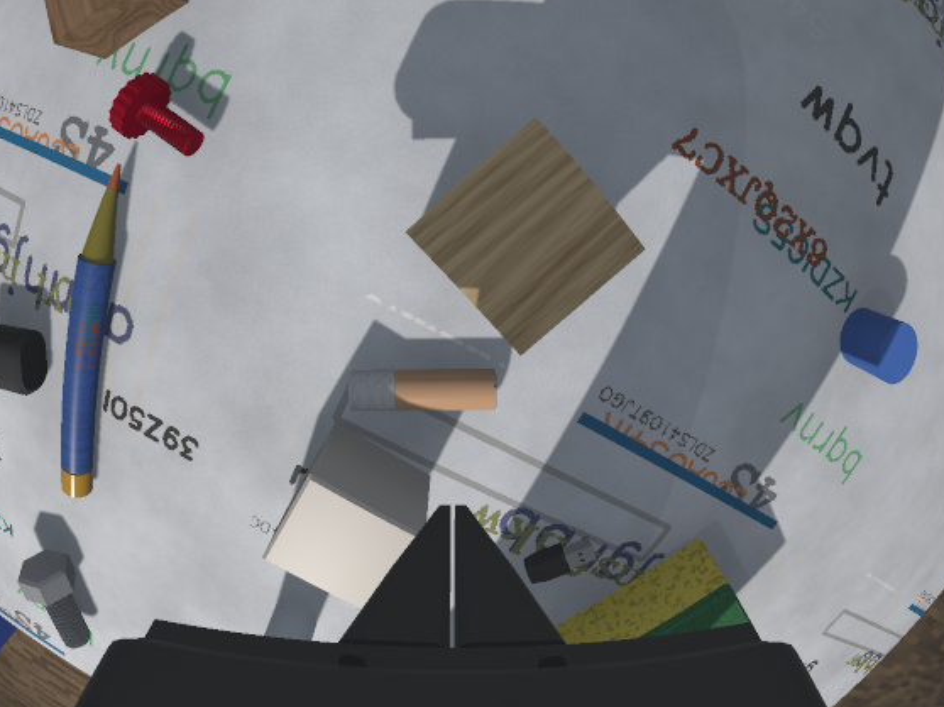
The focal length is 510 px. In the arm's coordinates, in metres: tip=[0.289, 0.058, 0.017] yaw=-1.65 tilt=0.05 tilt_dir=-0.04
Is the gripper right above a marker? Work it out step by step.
Marker: pixel (87, 345)
Going straight down, the gripper lands at: (453, 422)
Gap right in the picture ≈ -0.142 m
Gap up in the picture ≈ 0.036 m
Picture right, in the arm's axes = (cos(yaw), sin(yaw)) = (cos(-1.65), sin(-1.65)) = (-0.079, -0.997)
Picture up, in the arm's axes = (-sin(yaw), cos(yaw)) = (0.997, -0.079)
Move = gap right · picture right + gap up · picture up = -0.142 · (-0.079, -0.997) + 0.036 · (0.997, -0.079) = (0.047, 0.139) m
Target = tip + move = (0.289, 0.058) + (0.047, 0.139) = (0.336, 0.197) m
Distance to move = √(0.047² + 0.139²) = 0.147 m
Lined up (within 0.02 m)? 0.147 ≥ 0.02, so no
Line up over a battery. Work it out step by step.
Battery: pixel (422, 389)
Going straight down, the gripper lands at: (453, 422)
Gap right in the picture ≈ -0.010 m
Gap up in the picture ≈ 0.018 m
Picture right, in the arm's axes = (cos(yaw), sin(yaw)) = (cos(-1.65), sin(-1.65)) = (-0.079, -0.997)
Picture up, in the arm's axes = (-sin(yaw), cos(yaw)) = (0.997, -0.079)
Move = gap right · picture right + gap up · picture up = -0.010 · (-0.079, -0.997) + 0.018 · (0.997, -0.079) = (0.019, 0.009) m
Target = tip + move = (0.289, 0.058) + (0.019, 0.009) = (0.308, 0.067) m
Distance to move = √(0.019² + 0.009²) = 0.021 m
Lined up to begin with (within 0.02 m)? 0.021 ≥ 0.02, so no
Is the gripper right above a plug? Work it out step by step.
Plug: pixel (557, 560)
Going straight down, the gripper lands at: (453, 422)
Gap right in the picture ≈ 0.043 m
Gap up in the picture ≈ -0.056 m
Picture right, in the arm's axes = (cos(yaw), sin(yaw)) = (cos(-1.65), sin(-1.65)) = (-0.079, -0.997)
Picture up, in the arm's axes = (-sin(yaw), cos(yaw)) = (0.997, -0.079)
Move = gap right · picture right + gap up · picture up = 0.043 · (-0.079, -0.997) + (-0.056) · (0.997, -0.079) = (-0.059, -0.038) m
Target = tip + move = (0.289, 0.058) + (-0.059, -0.038) = (0.230, 0.020) m
Distance to move = √((-0.059)² + (-0.038)²) = 0.070 m
Lined up (within 0.02 m)? 0.070 ≥ 0.02, so no
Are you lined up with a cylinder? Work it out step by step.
Cylinder: pixel (878, 345)
Going straight down, the gripper lands at: (453, 422)
Gap right in the picture ≈ 0.164 m
Gap up in the picture ≈ 0.043 m
Picture right, in the arm's axes = (cos(yaw), sin(yaw)) = (cos(-1.65), sin(-1.65)) = (-0.079, -0.997)
Picture up, in the arm's axes = (-sin(yaw), cos(yaw)) = (0.997, -0.079)
Move = gap right · picture right + gap up · picture up = 0.164 · (-0.079, -0.997) + 0.043 · (0.997, -0.079) = (0.030, -0.167) m
Target = tip + move = (0.289, 0.058) + (0.030, -0.167) = (0.319, -0.109) m
Distance to move = √(0.030² + (-0.167)²) = 0.170 m
Lined up (within 0.02 m)? 0.170 ≥ 0.02, so no
